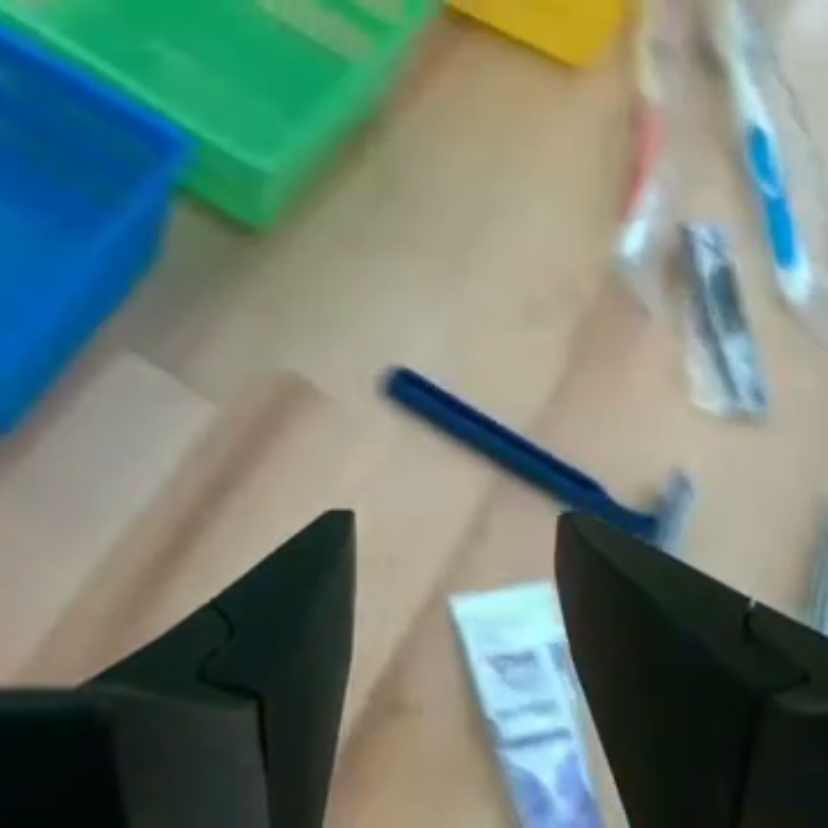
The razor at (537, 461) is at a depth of 0.261 m.
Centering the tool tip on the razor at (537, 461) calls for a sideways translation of 0.040 m to the right.
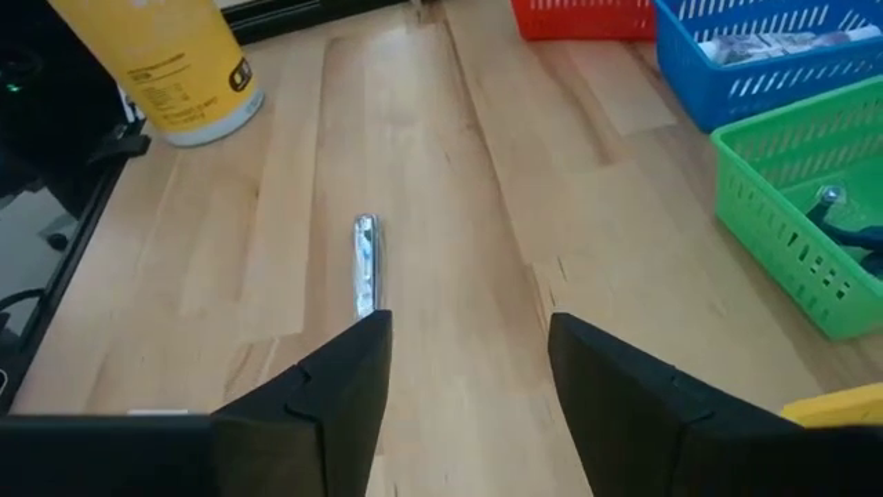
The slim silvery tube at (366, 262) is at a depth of 0.284 m.
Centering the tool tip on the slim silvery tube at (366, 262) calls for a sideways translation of 0.056 m to the left.
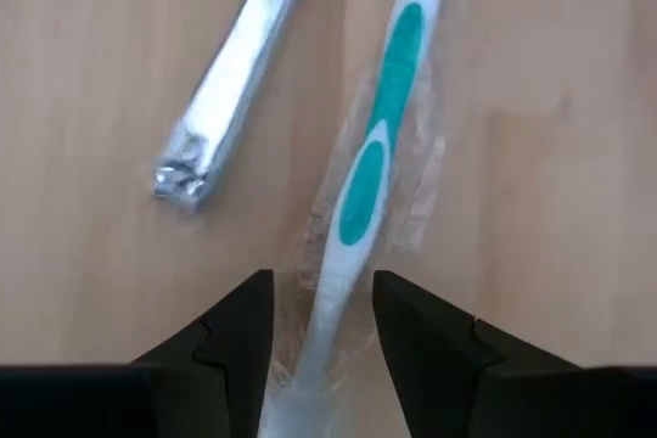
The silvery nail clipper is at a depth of 0.111 m.
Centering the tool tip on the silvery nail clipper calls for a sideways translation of 0.030 m to the left.
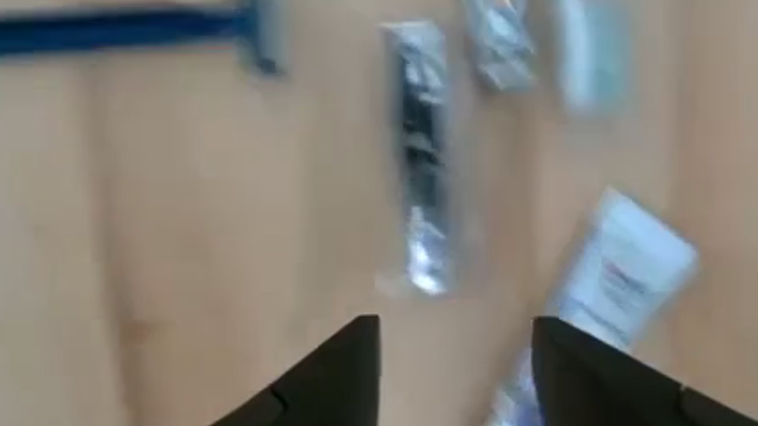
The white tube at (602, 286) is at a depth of 0.184 m.
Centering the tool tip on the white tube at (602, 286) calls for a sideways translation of 0.052 m to the right.
